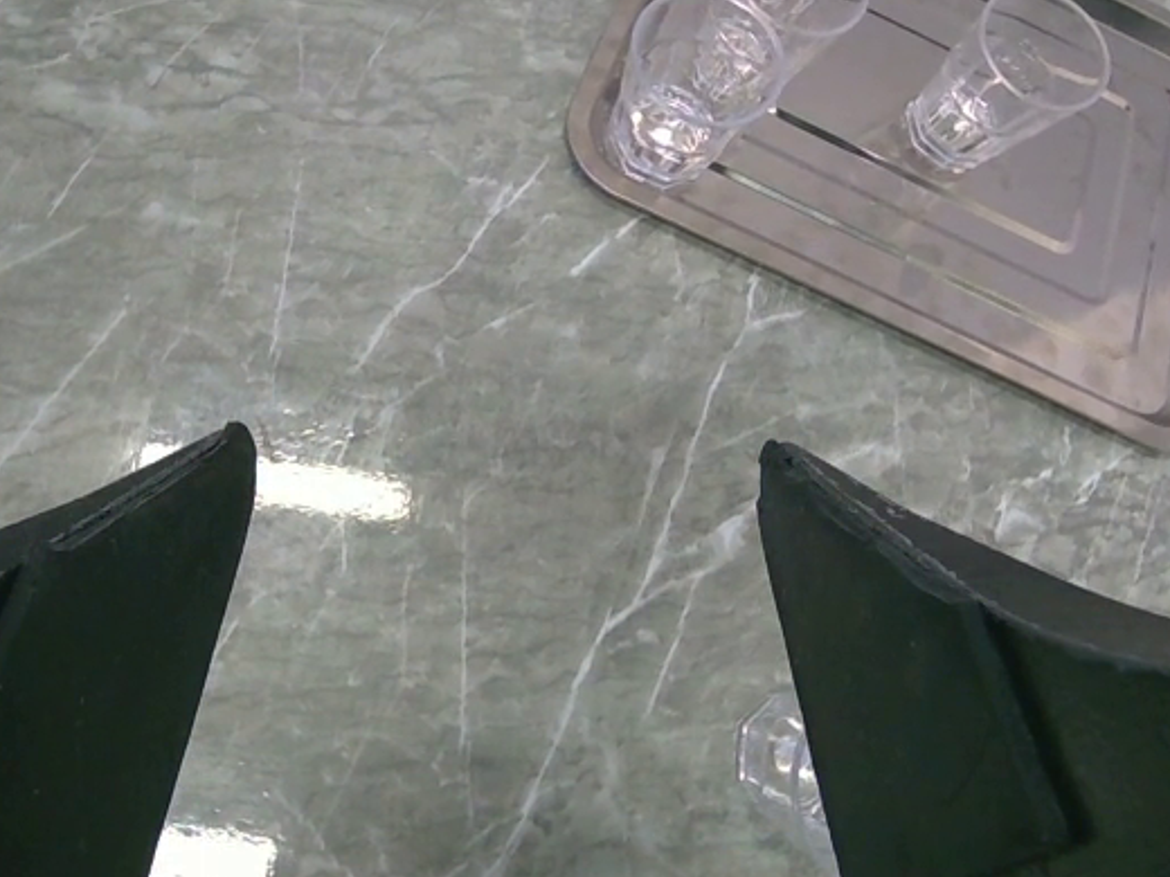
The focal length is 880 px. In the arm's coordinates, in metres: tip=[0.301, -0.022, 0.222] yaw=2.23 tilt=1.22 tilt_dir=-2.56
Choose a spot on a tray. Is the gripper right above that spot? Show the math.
Tray: pixel (1083, 288)
Going straight down, the gripper lands at: (417, 566)
Error right in the image ≈ 0.325 m
Error up in the image ≈ 0.143 m
Image right, in the arm's axes = (cos(yaw), sin(yaw)) = (cos(2.23), sin(2.23)) = (-0.612, 0.790)
Image up, in the arm's axes = (-sin(yaw), cos(yaw)) = (-0.790, -0.612)
Move = error right · image right + error up · image up = 0.325 · (-0.612, 0.790) + 0.143 · (-0.790, -0.612) = (-0.312, 0.169) m
Goal = tip + move = (0.301, -0.022) + (-0.312, 0.169) = (-0.011, 0.147) m
Distance to move = √((-0.312)² + 0.169²) = 0.355 m
Lined up (within 0.02 m)? 0.355 ≥ 0.02, so no
